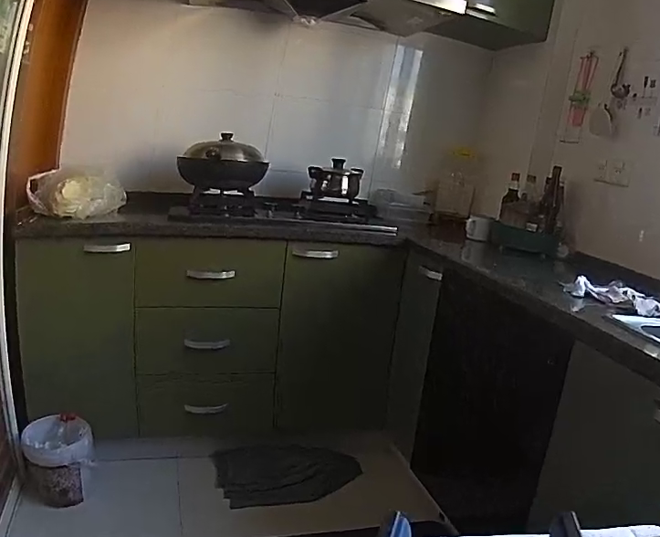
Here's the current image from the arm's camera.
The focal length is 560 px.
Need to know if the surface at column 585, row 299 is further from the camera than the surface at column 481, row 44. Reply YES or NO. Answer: NO.
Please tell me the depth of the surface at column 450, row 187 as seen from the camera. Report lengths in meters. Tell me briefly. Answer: 2.40 metres or so.
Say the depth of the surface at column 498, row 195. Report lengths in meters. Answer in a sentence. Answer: I'd say 2.22 metres.
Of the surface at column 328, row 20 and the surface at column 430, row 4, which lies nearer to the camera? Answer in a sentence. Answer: The surface at column 430, row 4 is nearer the lens.
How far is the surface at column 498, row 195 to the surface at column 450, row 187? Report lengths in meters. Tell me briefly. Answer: Straight line: 0.25 metres.
